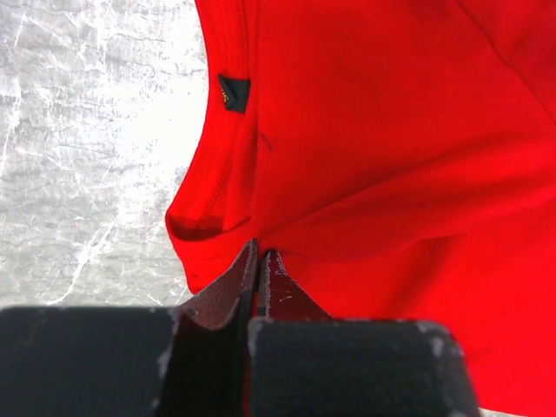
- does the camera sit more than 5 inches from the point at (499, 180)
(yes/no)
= yes
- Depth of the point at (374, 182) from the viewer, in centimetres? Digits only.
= 20.6
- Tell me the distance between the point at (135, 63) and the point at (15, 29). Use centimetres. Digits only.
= 5.7
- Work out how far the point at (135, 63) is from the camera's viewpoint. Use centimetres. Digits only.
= 17.3
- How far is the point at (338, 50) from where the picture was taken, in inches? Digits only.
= 6.8
